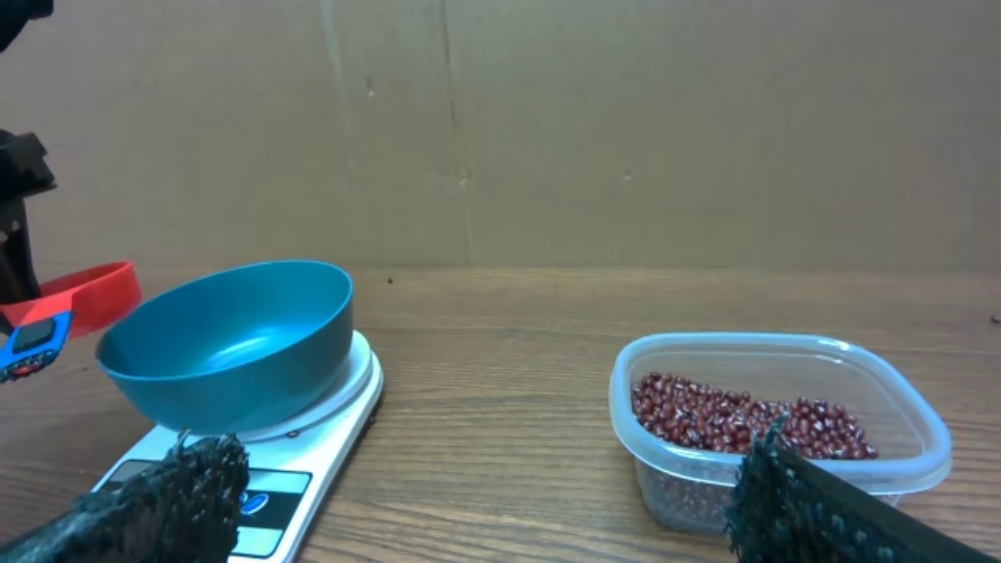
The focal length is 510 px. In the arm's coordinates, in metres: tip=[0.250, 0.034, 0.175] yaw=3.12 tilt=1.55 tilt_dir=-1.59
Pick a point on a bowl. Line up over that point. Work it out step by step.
Bowl: at (224, 354)
Spot straight below the gripper: below the picture
Gap right in the picture ≈ -0.237 m
Gap up in the picture ≈ 0.275 m
Picture right, in the arm's axes = (cos(yaw), sin(yaw)) = (cos(3.12), sin(3.12)) = (-1.000, 0.022)
Picture up, in the arm's axes = (-sin(yaw), cos(yaw)) = (-0.022, -1.000)
Move = gap right × picture right + gap up × picture up = -0.237 × (-1.000, 0.022) + 0.275 × (-0.022, -1.000) = (0.231, -0.280) m
Target = tip + move = (0.250, 0.034) + (0.231, -0.280) = (0.481, -0.246) m
Distance to move = √(0.231² + (-0.280)²) = 0.363 m
Lined up already (within 0.02 m)? 0.363 ≥ 0.02, so no
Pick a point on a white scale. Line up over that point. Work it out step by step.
White scale: at (301, 451)
Spot straight below the gripper: below the picture
Gap right in the picture ≈ -0.144 m
Gap up in the picture ≈ 0.184 m
Picture right, in the arm's axes = (cos(yaw), sin(yaw)) = (cos(3.12), sin(3.12)) = (-1.000, 0.022)
Picture up, in the arm's axes = (-sin(yaw), cos(yaw)) = (-0.022, -1.000)
Move = gap right × picture right + gap up × picture up = -0.144 × (-1.000, 0.022) + 0.184 × (-0.022, -1.000) = (0.140, -0.187) m
Target = tip + move = (0.250, 0.034) + (0.140, -0.187) = (0.390, -0.153) m
Distance to move = √(0.140² + (-0.187)²) = 0.234 m
Lined up already (within 0.02 m)? 0.234 ≥ 0.02, so no
